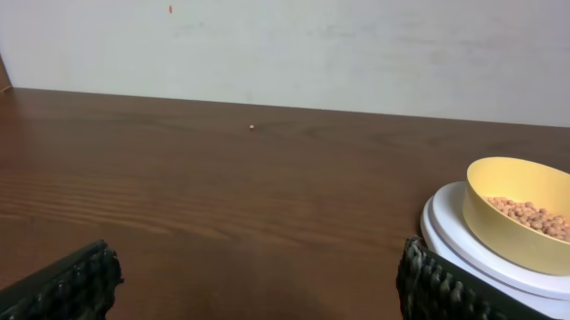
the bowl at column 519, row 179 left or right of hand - right
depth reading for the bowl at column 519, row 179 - 31.2 cm
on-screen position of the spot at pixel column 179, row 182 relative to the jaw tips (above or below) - above
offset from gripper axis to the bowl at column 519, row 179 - right by 25.8 cm and down by 9.0 cm
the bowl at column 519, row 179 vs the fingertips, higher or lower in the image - higher
